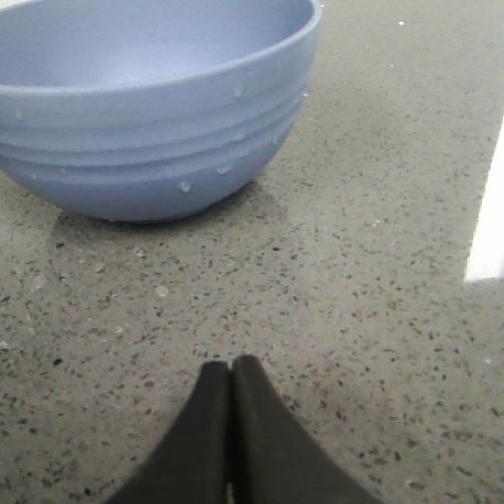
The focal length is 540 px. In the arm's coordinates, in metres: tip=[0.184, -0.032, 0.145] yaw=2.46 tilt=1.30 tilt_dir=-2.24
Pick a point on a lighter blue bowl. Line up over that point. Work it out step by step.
Lighter blue bowl: pixel (134, 110)
Going straight down, the gripper lands at: (247, 481)
Error right in the picture ≈ -0.024 m
Error up in the picture ≈ 0.079 m
Picture right, in the arm's axes = (cos(yaw), sin(yaw)) = (cos(2.46), sin(2.46)) = (-0.777, 0.630)
Picture up, in the arm's axes = (-sin(yaw), cos(yaw)) = (-0.630, -0.777)
Move = error right * picture right + error up * picture up = -0.024 * (-0.777, 0.630) + 0.079 * (-0.630, -0.777) = (-0.031, -0.077) m
Target = tip + move = (0.184, -0.032) + (-0.031, -0.077) = (0.153, -0.109) m
Distance to move = sqrt((-0.031)^2 + (-0.077)^2) = 0.083 m
Lined up before moving (within 0.02 m)? 0.083 >= 0.02, so no
